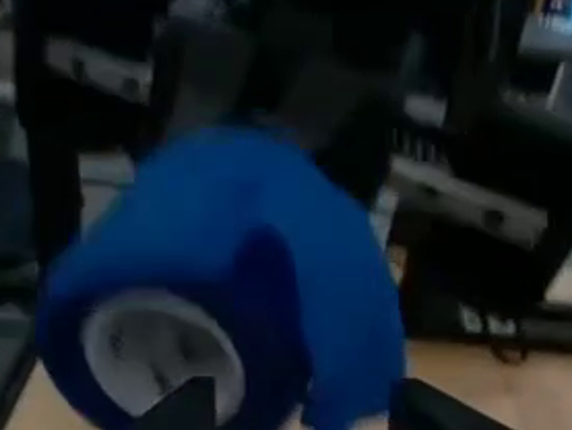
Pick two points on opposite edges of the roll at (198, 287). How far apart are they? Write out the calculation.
Actual span ≈ 5.6 cm
Edges: (109, 210), (353, 423)
Span in the image = √((353 − 109)² + (423 − 210)²) = 324 px
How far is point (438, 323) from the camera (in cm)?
66.0
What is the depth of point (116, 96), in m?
0.231
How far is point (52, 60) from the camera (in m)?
0.226
